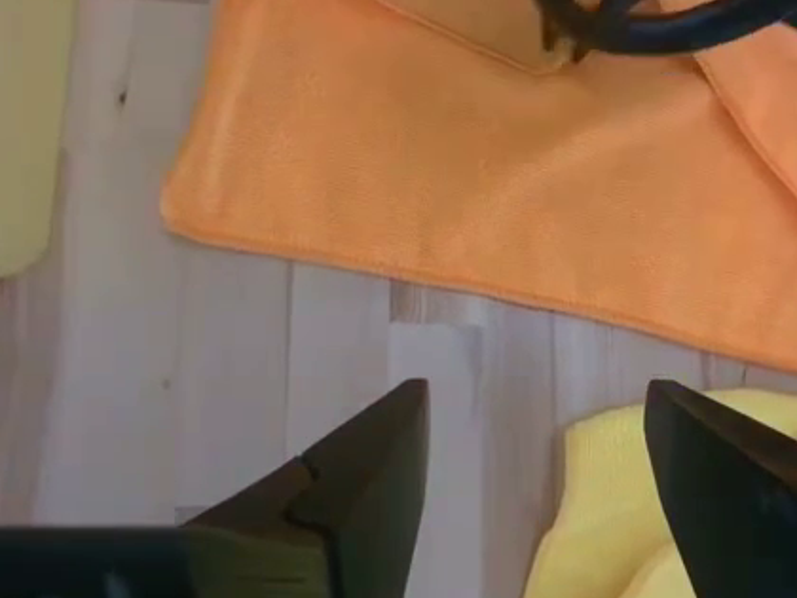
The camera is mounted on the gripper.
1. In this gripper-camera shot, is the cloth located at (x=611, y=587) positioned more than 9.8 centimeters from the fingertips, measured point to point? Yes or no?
Yes
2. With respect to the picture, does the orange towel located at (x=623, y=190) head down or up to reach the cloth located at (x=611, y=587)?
down
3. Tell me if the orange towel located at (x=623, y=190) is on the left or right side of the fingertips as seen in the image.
right
